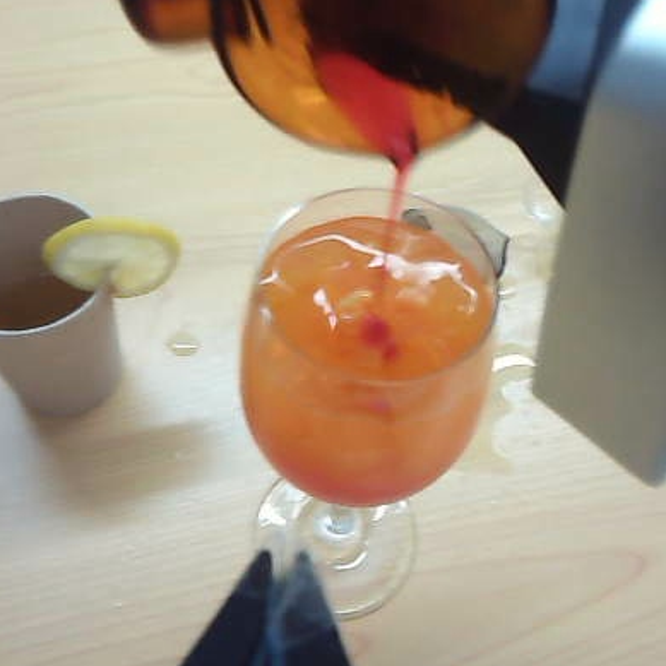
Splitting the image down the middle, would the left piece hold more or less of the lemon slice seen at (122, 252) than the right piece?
More

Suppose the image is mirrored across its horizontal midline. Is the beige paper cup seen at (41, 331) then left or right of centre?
Left

